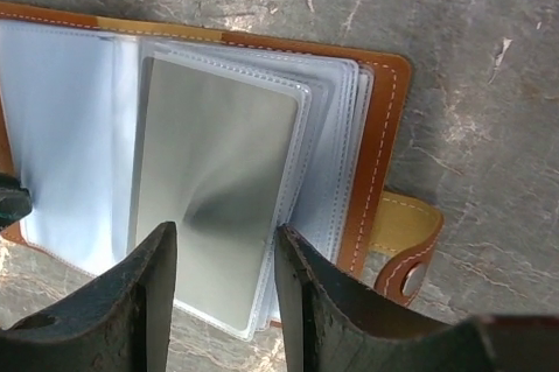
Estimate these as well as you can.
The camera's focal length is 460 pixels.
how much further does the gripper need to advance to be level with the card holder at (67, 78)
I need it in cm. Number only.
5.2

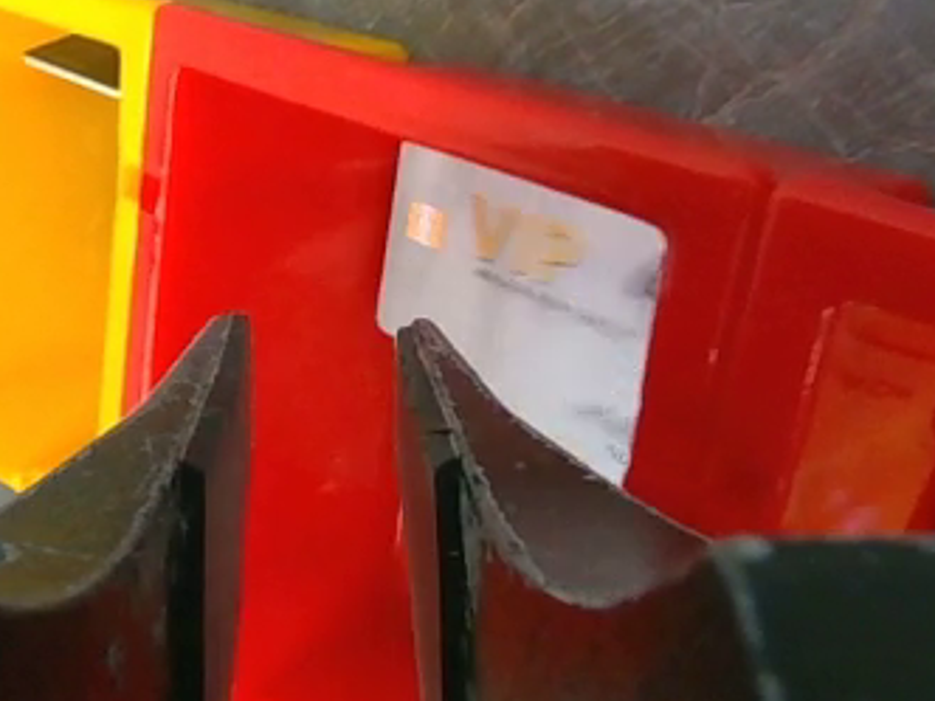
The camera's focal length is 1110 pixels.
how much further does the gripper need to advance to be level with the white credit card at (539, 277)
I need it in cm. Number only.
4.2

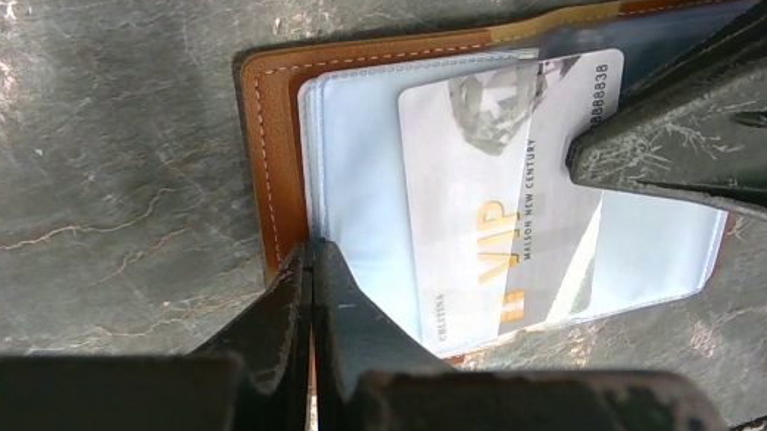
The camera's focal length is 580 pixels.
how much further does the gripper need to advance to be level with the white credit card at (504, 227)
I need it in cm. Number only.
1.1

